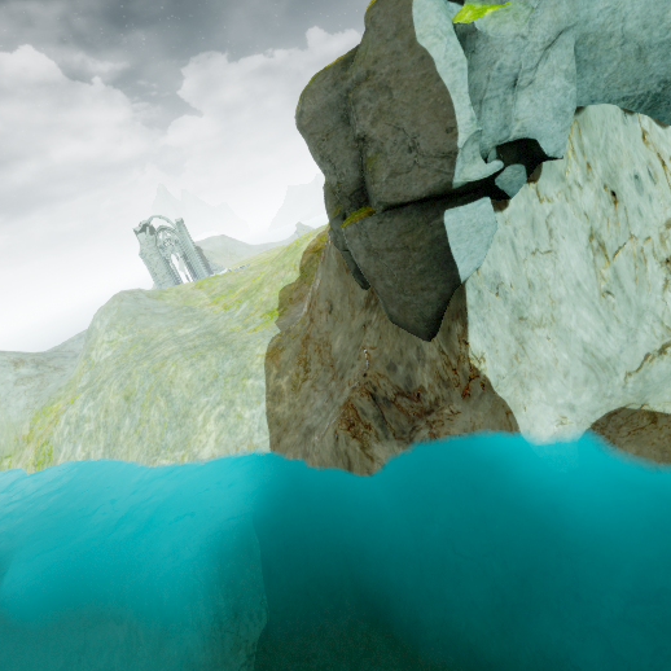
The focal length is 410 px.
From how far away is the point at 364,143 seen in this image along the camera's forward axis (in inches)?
530

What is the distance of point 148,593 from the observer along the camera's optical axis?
1908 cm

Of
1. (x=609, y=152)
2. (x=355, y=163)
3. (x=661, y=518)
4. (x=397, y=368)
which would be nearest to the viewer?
(x=661, y=518)

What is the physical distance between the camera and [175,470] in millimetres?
21409

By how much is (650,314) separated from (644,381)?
2.01 metres

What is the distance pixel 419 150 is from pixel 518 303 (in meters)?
6.18

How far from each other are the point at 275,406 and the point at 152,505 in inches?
305

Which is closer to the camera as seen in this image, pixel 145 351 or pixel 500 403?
pixel 500 403

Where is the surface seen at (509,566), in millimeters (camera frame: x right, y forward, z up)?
(5125, 12469, -6717)

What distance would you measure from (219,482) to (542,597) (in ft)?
44.3

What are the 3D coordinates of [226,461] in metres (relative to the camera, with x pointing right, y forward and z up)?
(-5.08, 20.13, -5.84)

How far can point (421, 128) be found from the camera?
12364 millimetres

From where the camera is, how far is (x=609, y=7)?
1019 cm

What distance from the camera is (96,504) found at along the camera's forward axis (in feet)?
79.1

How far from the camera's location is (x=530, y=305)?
1388 centimetres

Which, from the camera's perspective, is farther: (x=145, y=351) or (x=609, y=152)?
(x=145, y=351)

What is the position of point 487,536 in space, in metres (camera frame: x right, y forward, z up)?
(4.71, 13.07, -6.15)

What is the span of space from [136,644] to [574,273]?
75.3ft

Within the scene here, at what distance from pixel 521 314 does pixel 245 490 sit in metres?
13.7

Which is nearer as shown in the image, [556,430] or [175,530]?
[556,430]

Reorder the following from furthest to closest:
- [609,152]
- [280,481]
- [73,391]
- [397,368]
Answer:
[73,391], [280,481], [397,368], [609,152]

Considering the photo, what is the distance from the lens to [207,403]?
74.6 feet

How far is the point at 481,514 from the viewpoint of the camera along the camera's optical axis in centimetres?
1336
